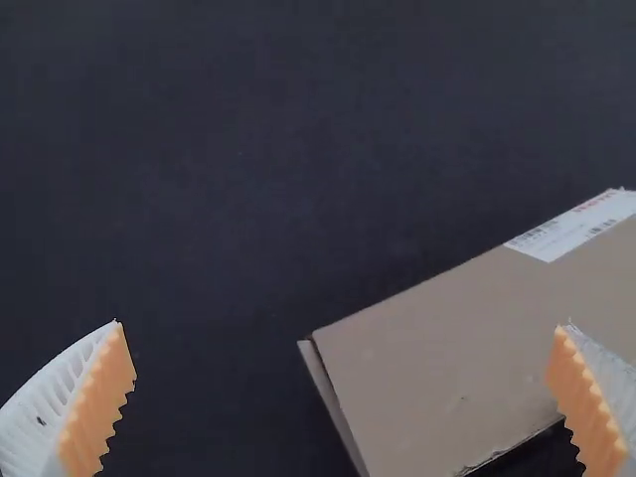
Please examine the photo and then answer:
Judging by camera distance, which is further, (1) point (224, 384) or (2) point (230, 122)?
(2) point (230, 122)

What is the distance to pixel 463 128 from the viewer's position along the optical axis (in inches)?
14.53

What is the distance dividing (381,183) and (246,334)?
0.425ft

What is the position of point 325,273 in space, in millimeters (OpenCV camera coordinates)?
(-11, 15, 336)

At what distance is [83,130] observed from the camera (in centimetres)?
39.6

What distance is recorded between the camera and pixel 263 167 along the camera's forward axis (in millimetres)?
368

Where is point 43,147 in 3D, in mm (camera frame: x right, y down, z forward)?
(-256, -86, 395)

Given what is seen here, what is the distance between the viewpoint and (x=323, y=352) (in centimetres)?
23.3

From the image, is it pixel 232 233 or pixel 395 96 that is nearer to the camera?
pixel 232 233

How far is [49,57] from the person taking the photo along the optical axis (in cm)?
44.0

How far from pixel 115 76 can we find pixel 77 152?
0.08 metres

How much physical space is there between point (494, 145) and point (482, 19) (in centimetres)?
13.1

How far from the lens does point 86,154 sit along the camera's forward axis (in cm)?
38.7

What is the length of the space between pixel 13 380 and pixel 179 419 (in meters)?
0.14

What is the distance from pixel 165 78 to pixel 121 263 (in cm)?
16.1

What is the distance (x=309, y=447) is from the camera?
11.72 inches

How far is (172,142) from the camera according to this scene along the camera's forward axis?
0.38m

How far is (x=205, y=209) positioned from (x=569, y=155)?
25.7 centimetres

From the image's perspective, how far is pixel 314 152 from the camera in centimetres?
37.0

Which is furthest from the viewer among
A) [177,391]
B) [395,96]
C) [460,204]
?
[395,96]

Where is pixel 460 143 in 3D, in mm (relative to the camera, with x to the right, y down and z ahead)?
(81, -72, 365)

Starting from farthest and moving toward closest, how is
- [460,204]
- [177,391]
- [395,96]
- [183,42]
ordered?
[183,42], [395,96], [460,204], [177,391]

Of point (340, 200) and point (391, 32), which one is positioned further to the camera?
point (391, 32)
